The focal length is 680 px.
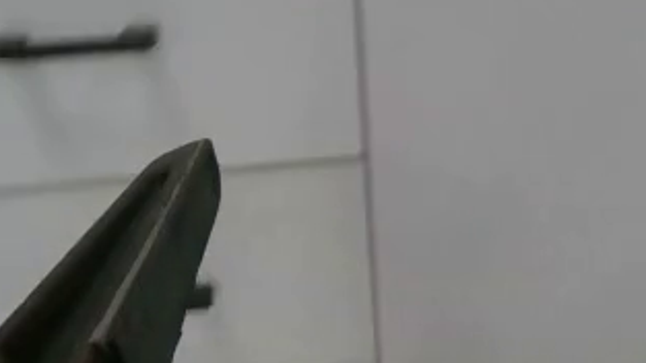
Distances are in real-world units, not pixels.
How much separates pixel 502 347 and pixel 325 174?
264 millimetres

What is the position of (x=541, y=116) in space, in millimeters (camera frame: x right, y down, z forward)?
(172, -52, 520)

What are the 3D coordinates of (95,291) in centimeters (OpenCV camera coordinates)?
(-3.0, 1.5, 9.5)

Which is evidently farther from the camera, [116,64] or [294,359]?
[294,359]

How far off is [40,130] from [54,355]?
0.446 m

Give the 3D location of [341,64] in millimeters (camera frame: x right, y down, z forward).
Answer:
(14, -83, 489)

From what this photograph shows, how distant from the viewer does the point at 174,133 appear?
1.661 feet

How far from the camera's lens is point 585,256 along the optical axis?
0.597 m

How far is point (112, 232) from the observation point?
0.106 m

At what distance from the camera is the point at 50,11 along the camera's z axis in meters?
0.459

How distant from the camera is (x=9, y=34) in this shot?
46.5 cm

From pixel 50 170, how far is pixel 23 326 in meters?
0.454

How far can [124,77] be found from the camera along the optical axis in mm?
484

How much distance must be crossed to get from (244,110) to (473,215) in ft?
0.680

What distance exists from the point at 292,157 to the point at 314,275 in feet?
0.374

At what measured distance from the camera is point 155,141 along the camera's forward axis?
509 mm

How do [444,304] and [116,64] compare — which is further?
[444,304]

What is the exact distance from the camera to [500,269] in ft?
1.951

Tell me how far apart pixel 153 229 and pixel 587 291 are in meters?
0.591

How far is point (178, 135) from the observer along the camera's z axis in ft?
1.664
